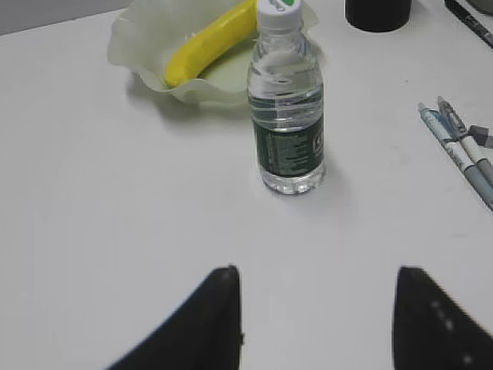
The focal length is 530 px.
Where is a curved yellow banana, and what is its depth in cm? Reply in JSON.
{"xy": [235, 25], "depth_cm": 56.0}
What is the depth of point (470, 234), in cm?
42.4
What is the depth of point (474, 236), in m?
0.42
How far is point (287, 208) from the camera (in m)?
0.45
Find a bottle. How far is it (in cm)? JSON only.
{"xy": [284, 82], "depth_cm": 37.3}
